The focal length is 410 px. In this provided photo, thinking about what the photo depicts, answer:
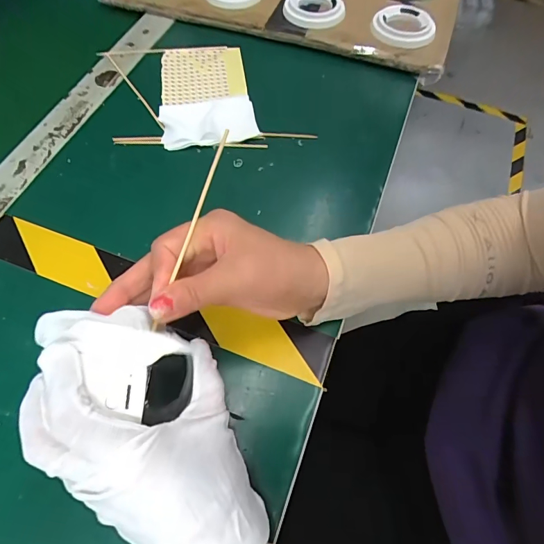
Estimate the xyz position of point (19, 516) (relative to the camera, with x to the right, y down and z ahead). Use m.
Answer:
(-0.151, 0.145, 0.241)

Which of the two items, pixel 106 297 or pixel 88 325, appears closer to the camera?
pixel 88 325

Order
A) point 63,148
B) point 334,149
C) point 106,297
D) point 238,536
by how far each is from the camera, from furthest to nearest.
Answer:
point 334,149
point 63,148
point 106,297
point 238,536

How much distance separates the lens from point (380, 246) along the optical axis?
27.9 centimetres

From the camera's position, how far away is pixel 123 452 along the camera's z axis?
0.620 ft

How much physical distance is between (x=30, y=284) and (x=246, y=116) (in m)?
0.247

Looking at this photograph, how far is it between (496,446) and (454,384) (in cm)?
6.2

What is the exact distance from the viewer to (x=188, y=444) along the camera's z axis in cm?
20.6

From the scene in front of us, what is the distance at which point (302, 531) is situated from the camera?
46.0 centimetres

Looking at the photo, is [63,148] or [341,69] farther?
[341,69]

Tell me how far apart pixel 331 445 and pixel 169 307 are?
13.80 inches

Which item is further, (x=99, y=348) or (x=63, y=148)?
(x=63, y=148)

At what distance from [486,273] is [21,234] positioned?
37.5 centimetres

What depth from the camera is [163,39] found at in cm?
53.3

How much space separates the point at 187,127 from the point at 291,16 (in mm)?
227

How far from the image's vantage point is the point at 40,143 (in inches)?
15.19

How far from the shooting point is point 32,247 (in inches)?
12.86

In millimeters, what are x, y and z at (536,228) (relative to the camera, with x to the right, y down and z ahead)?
(195, -32, 305)

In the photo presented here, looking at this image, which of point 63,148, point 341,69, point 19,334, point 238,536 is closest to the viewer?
point 238,536

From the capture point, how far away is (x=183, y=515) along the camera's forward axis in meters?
0.194

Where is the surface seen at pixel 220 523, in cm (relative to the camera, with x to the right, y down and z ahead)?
(-2.5, 12.0, 19.6)

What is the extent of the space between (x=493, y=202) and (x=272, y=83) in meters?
0.270

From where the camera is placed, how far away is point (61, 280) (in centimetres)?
31.5
